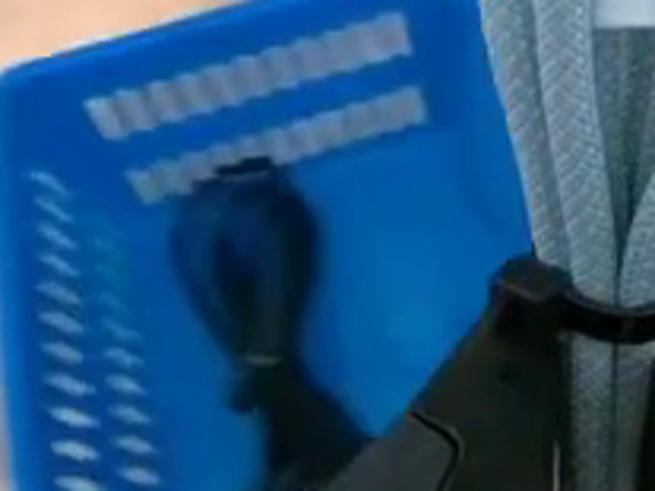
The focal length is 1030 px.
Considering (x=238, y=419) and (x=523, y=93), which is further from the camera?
(x=238, y=419)

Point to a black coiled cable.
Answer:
(248, 302)

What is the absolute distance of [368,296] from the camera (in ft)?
0.830

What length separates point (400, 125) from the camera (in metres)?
0.262

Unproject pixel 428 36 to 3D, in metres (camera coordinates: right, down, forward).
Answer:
(0.024, -0.049, 0.238)

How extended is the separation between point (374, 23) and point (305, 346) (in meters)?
0.078

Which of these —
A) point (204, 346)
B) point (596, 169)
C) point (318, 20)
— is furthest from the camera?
point (204, 346)

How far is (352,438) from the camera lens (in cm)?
23.6

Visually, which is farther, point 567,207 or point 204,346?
point 204,346

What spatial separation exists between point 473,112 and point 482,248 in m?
0.034

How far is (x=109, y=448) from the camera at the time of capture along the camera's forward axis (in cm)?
21.9

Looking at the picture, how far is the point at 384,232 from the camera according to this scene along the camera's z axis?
10.21 inches

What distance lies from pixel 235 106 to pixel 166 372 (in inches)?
2.56

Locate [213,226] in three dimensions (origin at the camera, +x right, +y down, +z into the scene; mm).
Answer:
(-27, -5, 259)

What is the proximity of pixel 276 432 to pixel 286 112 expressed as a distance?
7.6cm

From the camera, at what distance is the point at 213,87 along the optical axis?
0.801 ft

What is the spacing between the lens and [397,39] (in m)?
0.240

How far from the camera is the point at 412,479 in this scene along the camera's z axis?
0.066 metres
